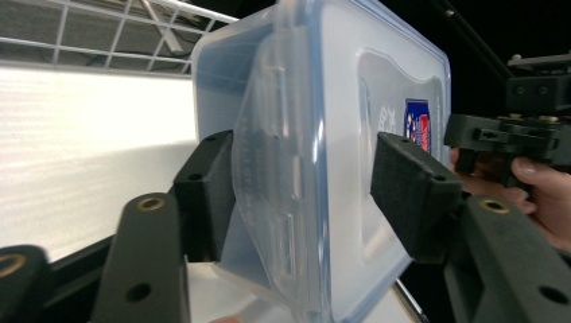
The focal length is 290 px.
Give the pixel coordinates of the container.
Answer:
[337,101]

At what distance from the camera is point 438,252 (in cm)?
8.4

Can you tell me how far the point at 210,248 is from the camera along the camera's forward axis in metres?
0.082

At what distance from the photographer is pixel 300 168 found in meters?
0.113

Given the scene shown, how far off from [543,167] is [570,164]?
21mm

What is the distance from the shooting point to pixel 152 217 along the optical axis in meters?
0.067

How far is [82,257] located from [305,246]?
7.7 cm

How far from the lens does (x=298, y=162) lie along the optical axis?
0.112m

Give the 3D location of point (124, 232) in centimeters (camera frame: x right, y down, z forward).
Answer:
(-3.4, 1.5, 6.2)

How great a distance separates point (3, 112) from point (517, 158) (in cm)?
46.6

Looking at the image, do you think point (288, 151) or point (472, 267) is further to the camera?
point (288, 151)

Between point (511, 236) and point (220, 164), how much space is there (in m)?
0.075

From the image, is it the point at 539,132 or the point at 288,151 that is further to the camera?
the point at 539,132

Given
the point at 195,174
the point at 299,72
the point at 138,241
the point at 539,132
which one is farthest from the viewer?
the point at 539,132

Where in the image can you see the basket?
(133, 26)

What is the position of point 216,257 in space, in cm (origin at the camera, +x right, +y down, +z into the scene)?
(-2.0, 2.7, 8.3)

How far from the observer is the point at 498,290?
0.172 ft

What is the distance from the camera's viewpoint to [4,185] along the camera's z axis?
0.259m

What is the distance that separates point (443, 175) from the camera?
0.256 ft
